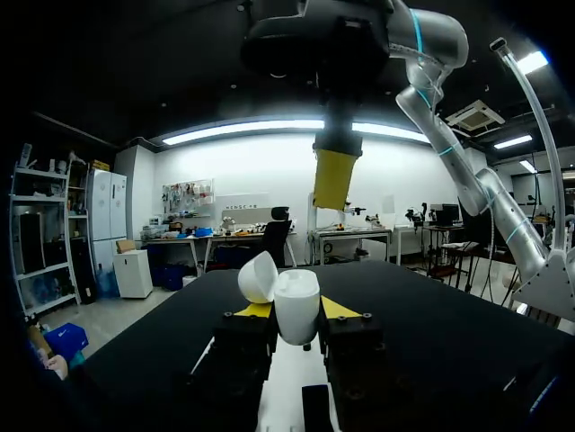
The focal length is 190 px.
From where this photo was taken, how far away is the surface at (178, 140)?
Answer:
2.531 m
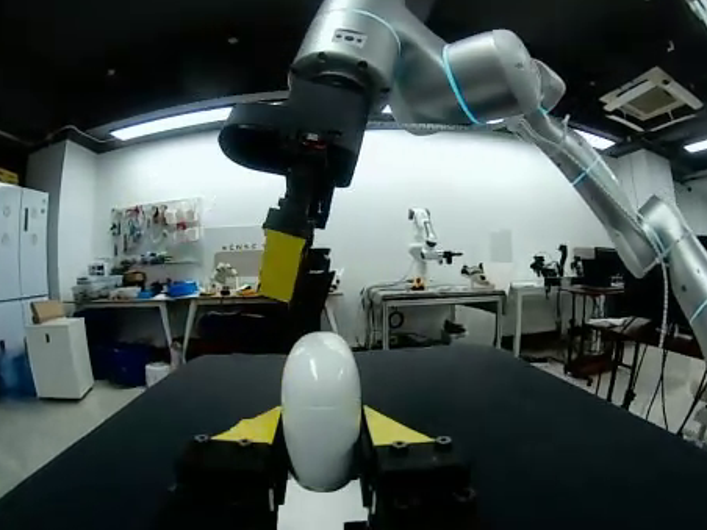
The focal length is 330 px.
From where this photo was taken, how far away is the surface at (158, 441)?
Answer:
0.292 m
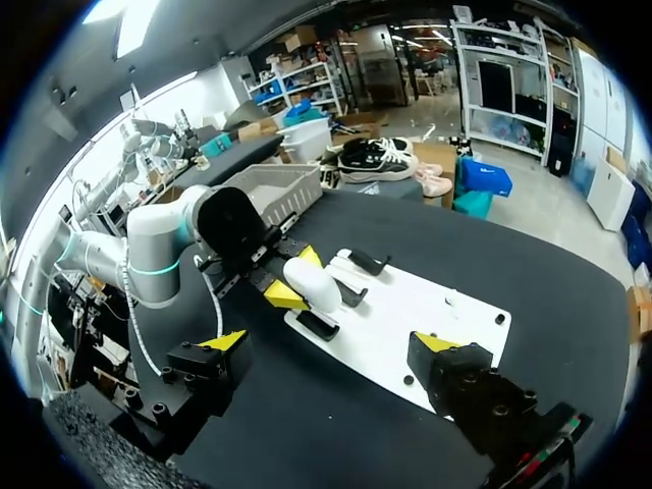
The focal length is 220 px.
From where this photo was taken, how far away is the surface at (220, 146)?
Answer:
1.687 m
